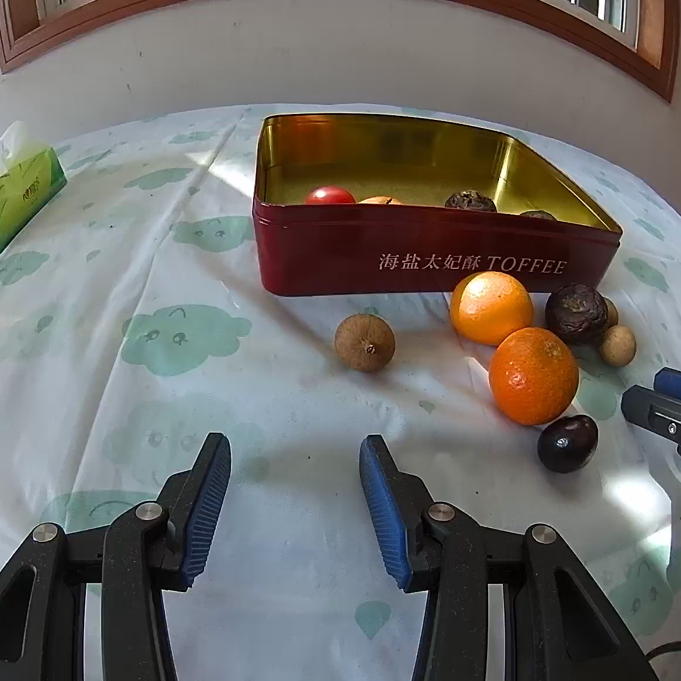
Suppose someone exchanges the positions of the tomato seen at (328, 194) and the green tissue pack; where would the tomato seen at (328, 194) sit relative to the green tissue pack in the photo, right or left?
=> Left
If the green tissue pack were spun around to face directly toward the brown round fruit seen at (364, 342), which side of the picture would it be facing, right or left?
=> Right
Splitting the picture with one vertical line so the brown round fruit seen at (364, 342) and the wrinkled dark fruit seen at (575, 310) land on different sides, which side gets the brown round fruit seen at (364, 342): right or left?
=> Left
